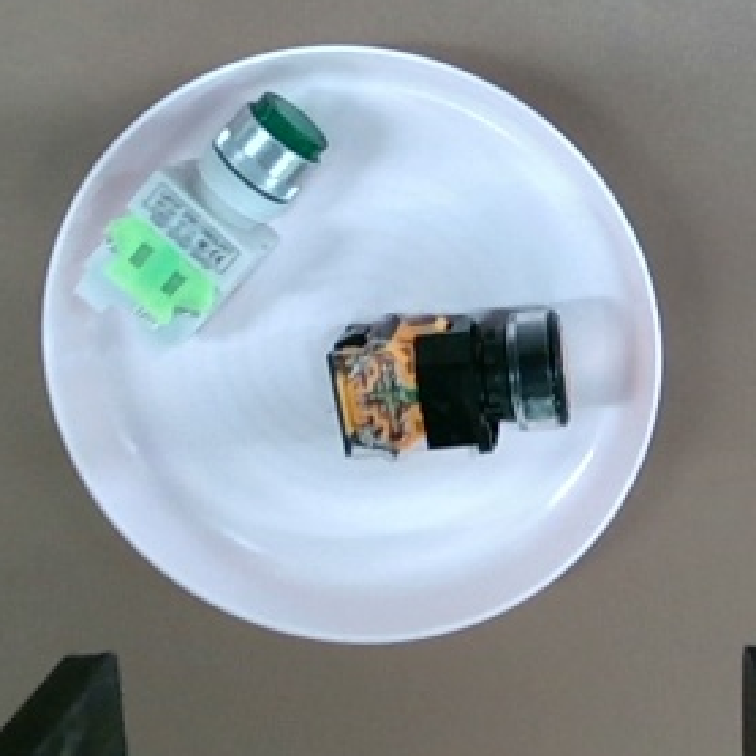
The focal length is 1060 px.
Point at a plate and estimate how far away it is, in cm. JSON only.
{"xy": [450, 199], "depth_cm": 31.3}
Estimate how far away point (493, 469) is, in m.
0.333
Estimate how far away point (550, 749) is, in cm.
35.9
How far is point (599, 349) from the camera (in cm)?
31.8
